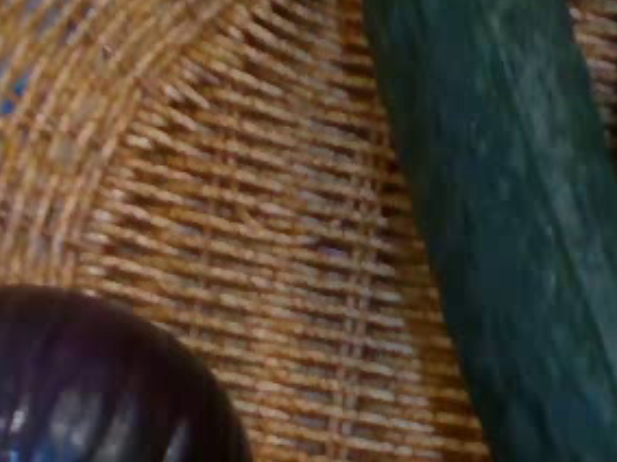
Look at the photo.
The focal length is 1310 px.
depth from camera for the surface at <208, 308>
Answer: About 28.2 centimetres from the camera.
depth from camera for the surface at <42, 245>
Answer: About 28.4 centimetres from the camera.
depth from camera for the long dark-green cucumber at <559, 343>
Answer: About 21.9 centimetres from the camera.
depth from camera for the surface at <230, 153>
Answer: About 28.7 centimetres from the camera.
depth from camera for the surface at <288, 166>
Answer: About 28.5 centimetres from the camera.
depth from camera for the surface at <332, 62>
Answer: About 29.1 centimetres from the camera.
